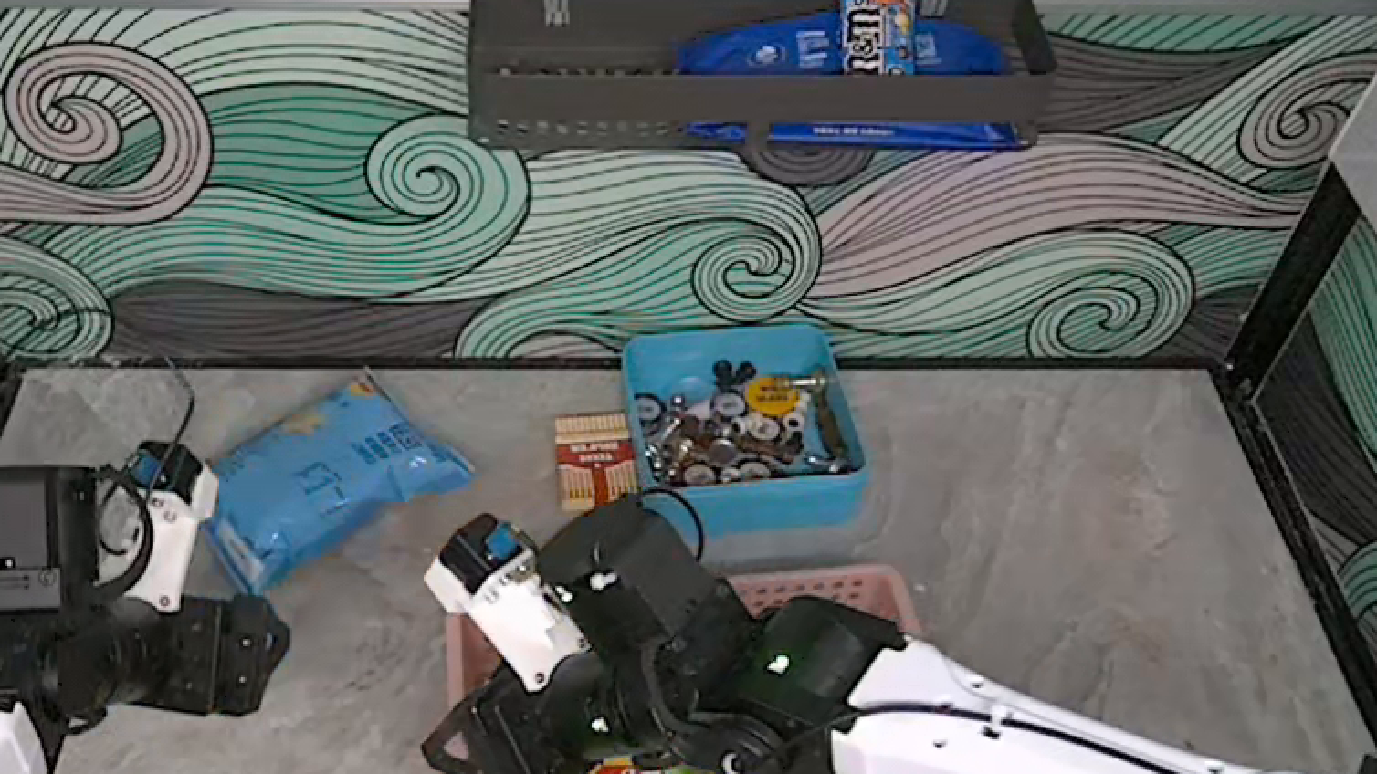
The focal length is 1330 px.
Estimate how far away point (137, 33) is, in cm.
102.5
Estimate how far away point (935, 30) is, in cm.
95.2
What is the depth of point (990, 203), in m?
1.147
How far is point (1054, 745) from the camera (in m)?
0.516
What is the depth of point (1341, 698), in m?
1.009
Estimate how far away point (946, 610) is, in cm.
106.1
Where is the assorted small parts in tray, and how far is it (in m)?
(747, 429), 1.174 m
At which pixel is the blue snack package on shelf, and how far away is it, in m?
(873, 30), 0.915 m
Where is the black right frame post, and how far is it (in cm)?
(1299, 243), 116.1 cm
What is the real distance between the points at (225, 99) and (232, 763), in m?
0.523
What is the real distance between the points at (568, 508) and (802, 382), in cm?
25.2
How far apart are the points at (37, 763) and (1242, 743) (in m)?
0.848
